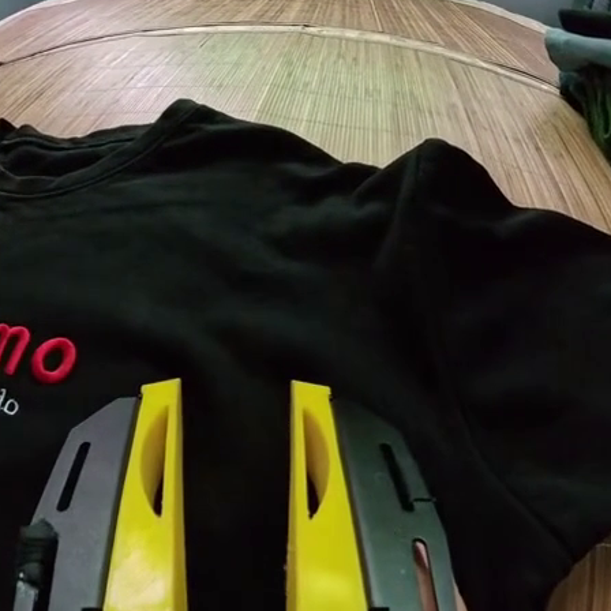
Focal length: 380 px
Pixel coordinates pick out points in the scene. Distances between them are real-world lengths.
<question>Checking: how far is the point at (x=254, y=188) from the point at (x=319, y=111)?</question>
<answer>about 15.8 centimetres</answer>
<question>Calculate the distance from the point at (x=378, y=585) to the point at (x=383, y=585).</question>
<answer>about 0.1 centimetres</answer>
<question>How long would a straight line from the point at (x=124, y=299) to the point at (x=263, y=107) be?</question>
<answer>about 26.1 centimetres</answer>
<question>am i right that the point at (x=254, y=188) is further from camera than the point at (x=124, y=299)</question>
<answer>yes</answer>
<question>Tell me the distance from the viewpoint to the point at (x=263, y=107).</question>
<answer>about 37.4 centimetres</answer>
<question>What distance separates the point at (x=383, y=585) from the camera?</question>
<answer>about 5.7 centimetres</answer>
